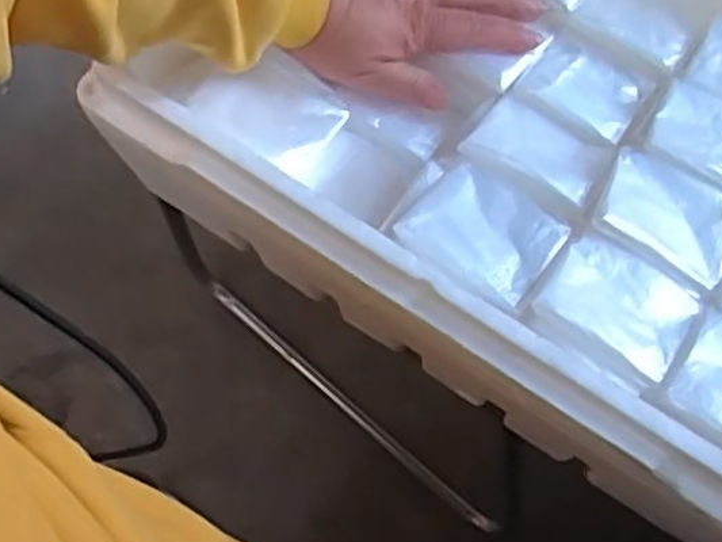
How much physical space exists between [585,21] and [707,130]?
0.355 feet

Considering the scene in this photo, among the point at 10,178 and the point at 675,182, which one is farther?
the point at 10,178

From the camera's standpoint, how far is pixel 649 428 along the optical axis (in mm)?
371

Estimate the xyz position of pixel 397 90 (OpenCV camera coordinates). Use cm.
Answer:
(2.3, -11.0, 48.6)

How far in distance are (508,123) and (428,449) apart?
548 millimetres

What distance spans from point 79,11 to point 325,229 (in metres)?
0.149

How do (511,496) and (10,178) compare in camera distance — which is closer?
(511,496)

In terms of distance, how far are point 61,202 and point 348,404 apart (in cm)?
44.8

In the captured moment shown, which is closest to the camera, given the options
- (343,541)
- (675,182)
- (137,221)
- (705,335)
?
(705,335)

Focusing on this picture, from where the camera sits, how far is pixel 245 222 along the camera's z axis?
1.483 feet

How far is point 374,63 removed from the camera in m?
0.472

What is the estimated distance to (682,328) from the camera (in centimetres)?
40.1

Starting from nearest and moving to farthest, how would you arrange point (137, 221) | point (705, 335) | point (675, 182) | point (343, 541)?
1. point (705, 335)
2. point (675, 182)
3. point (343, 541)
4. point (137, 221)

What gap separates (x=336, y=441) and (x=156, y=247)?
1.089ft

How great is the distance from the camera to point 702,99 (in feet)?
1.528

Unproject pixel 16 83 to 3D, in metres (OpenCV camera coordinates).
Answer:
(-0.425, -0.231, 1.027)

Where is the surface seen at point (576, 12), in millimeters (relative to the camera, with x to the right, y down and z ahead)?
(139, -166, 502)

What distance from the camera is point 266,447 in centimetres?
92.6

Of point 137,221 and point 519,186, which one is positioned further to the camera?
point 137,221

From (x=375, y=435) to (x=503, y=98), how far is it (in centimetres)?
52.0

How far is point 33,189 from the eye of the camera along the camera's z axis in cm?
103.0

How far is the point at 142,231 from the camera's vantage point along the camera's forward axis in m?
1.002

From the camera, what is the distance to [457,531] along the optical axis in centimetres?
84.8
